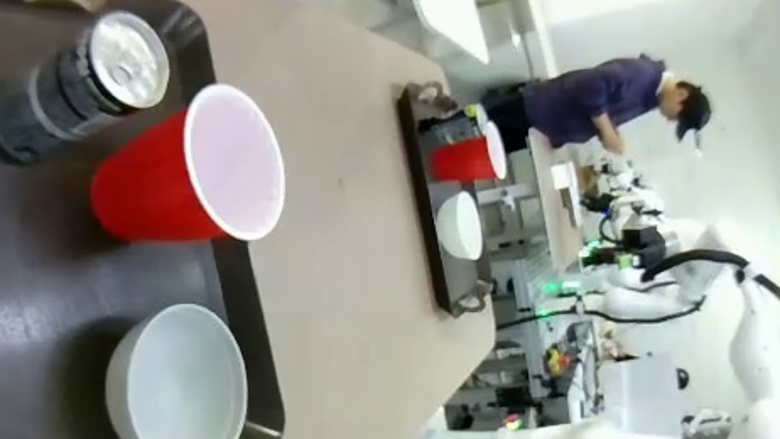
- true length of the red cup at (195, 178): 121 millimetres
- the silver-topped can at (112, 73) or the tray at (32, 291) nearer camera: the silver-topped can
